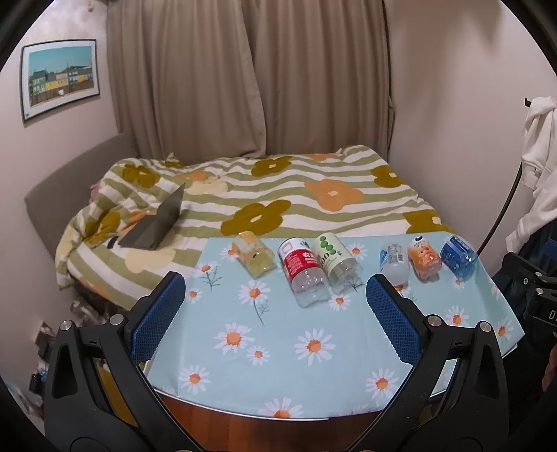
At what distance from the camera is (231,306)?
1.217 feet

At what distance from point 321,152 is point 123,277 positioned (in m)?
1.551

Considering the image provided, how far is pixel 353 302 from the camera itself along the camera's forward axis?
357mm

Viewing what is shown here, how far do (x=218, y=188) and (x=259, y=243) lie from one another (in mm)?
804

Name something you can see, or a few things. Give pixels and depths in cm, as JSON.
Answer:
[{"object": "light blue daisy cloth", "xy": [313, 348], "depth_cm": 29.1}, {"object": "open laptop", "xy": [157, 223], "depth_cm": 73.8}, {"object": "flowered striped duvet", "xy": [279, 195], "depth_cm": 101.4}]

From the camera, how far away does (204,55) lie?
1154 millimetres

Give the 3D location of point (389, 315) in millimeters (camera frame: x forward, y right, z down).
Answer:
(84, 54, 49)

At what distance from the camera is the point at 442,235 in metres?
0.470

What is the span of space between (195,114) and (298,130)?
0.798 meters

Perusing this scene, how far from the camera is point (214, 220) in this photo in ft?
3.115

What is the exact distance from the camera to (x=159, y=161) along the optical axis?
1.528m

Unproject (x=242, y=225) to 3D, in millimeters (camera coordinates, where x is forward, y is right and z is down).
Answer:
(888, -144, 55)

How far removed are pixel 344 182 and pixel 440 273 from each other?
81.6 cm

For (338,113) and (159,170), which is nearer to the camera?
(159,170)

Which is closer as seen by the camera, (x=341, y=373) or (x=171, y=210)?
(x=341, y=373)

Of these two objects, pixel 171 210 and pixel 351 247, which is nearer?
pixel 351 247

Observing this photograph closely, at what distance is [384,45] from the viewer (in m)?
1.052

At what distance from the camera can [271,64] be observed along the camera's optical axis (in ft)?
4.024
